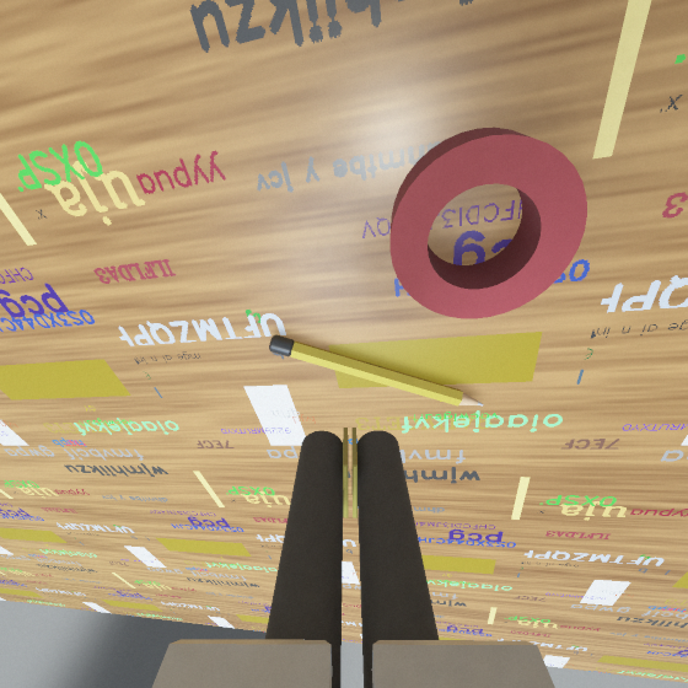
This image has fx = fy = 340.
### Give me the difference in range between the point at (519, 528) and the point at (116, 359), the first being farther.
The point at (519, 528) sits 50 mm further back.

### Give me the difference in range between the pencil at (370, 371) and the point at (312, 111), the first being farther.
The pencil at (370, 371) sits 51 mm further back.

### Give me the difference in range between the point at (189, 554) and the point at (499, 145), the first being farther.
The point at (189, 554) sits 254 mm further back.

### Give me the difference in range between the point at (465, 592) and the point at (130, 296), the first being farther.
The point at (465, 592) sits 154 mm further back.

